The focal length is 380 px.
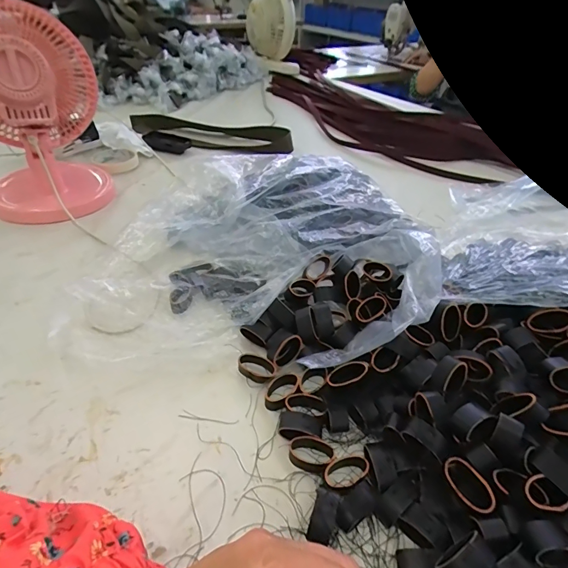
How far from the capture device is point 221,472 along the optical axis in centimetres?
31.9

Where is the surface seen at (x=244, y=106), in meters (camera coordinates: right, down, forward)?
(-0.129, -0.587, 1.243)

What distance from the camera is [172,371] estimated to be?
1.295 ft

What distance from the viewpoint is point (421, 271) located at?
0.393 meters

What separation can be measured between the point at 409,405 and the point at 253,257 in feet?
0.871

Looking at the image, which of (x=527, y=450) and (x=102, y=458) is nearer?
(x=527, y=450)

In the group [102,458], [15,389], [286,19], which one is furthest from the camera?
[286,19]

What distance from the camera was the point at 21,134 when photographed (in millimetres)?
589

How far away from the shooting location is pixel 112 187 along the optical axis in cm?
66.4

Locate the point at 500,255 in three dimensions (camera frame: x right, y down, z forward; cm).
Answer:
(26.3, -3.4, 45.2)

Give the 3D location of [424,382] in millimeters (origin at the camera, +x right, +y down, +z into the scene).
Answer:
(129, 90, 343)

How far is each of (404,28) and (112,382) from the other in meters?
1.775

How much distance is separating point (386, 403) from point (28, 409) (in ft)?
1.094

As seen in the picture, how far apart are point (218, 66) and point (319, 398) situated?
1.168 m

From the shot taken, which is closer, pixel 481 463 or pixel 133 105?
pixel 481 463

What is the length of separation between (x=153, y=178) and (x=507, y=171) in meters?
0.747

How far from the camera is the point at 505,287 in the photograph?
39.7cm

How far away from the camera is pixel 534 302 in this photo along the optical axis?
0.372m

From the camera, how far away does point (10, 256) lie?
1.717 feet

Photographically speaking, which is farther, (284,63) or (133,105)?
(284,63)

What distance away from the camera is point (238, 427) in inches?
13.78

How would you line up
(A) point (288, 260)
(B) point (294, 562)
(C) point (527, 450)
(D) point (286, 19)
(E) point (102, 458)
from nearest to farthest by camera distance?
(B) point (294, 562), (C) point (527, 450), (E) point (102, 458), (A) point (288, 260), (D) point (286, 19)

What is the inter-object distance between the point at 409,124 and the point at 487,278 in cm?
55.8
